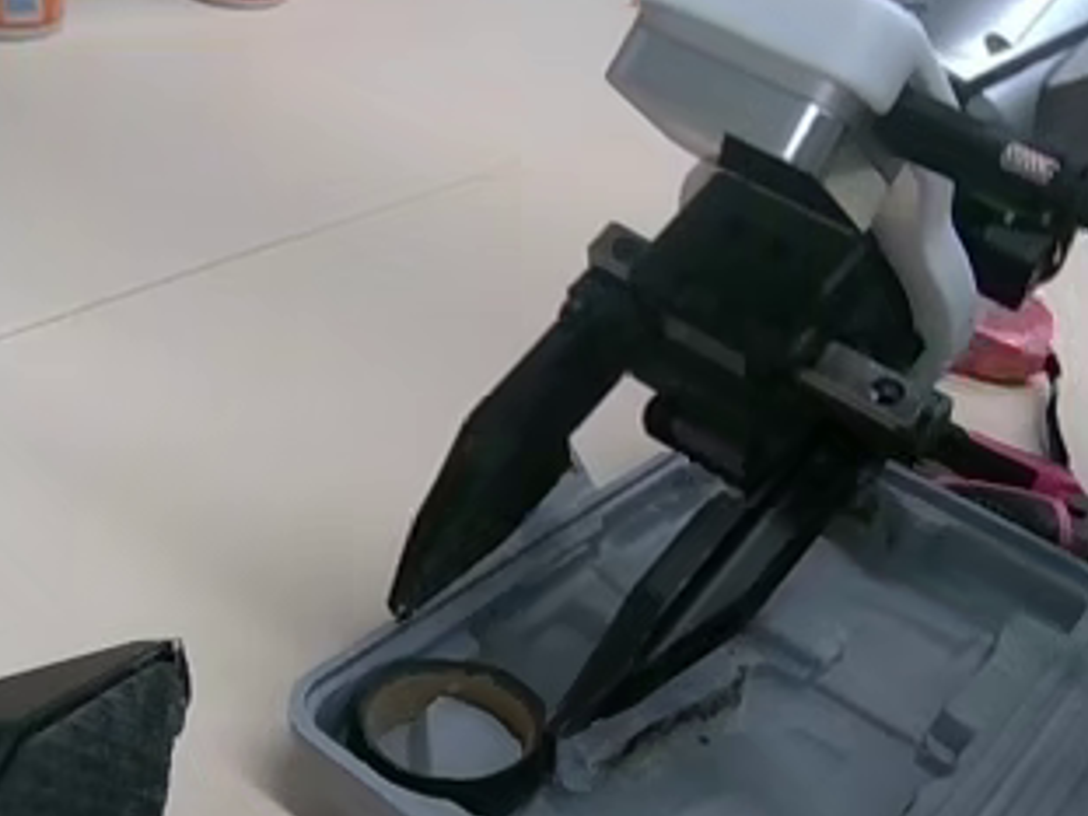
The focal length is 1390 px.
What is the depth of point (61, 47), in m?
0.634
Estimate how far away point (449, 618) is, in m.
0.317
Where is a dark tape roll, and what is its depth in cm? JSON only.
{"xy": [393, 695], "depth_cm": 29.7}
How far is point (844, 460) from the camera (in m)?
0.278
